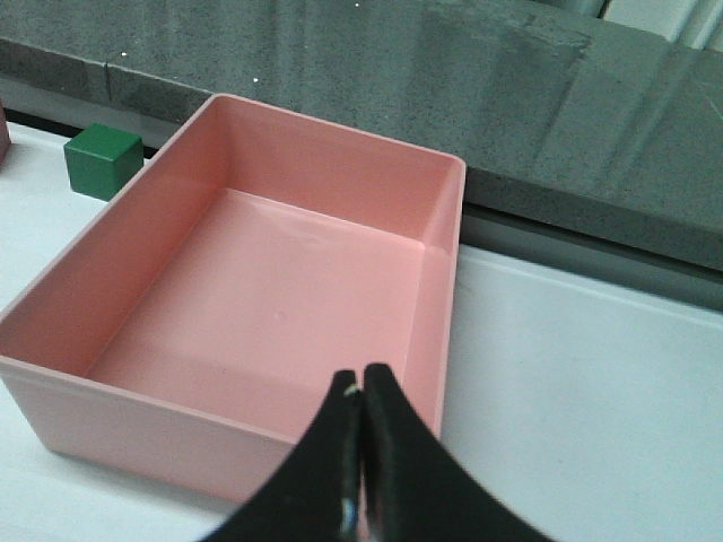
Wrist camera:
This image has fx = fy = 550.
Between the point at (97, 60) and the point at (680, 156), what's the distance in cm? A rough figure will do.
It's about 61 centimetres.

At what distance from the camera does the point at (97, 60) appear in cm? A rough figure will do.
About 52 centimetres.

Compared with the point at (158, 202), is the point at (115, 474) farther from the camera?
no

